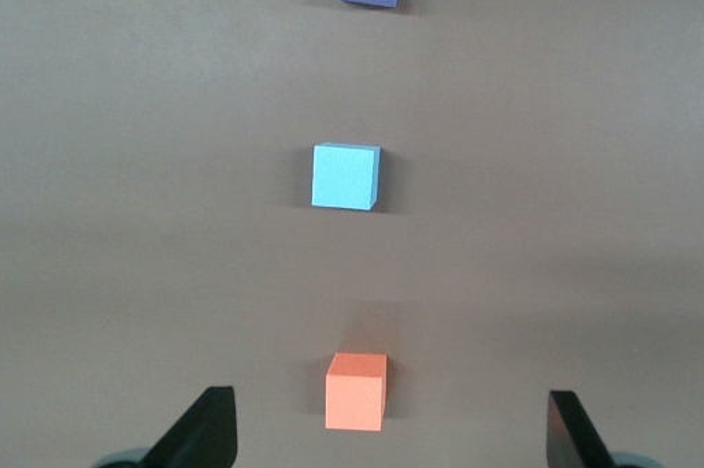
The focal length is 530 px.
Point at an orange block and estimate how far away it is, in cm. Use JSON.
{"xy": [356, 377], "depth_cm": 57.1}
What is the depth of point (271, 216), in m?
0.593
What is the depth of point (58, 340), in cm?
61.4
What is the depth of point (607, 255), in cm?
60.4
